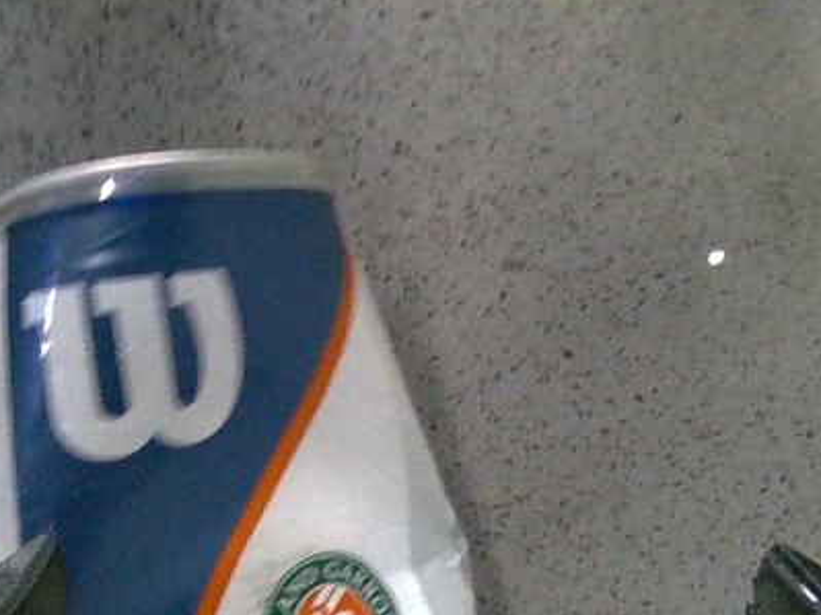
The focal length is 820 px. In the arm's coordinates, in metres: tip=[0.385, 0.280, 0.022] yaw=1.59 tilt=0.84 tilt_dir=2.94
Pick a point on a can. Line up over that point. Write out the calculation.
Can: pixel (186, 492)
Spot straight below the gripper: (303, 582)
Offset right in the image ≈ -0.023 m
Offset up in the image ≈ 0.013 m
Image right, in the arm's axes = (cos(yaw), sin(yaw)) = (cos(1.59), sin(1.59)) = (-0.019, 1.000)
Image up, in the arm's axes = (-sin(yaw), cos(yaw)) = (-1.000, -0.019)
Move = offset right × image right + offset up × image up = -0.023 × (-0.019, 1.000) + 0.013 × (-1.000, -0.019) = (-0.013, -0.023) m
New position = tip + move = (0.385, 0.280) + (-0.013, -0.023) = (0.372, 0.257) m
Length of the move = √((-0.013)² + (-0.023)²) = 0.026 m
Lined up to begin with (within 0.02 m)? 0.026 ≥ 0.02, so no
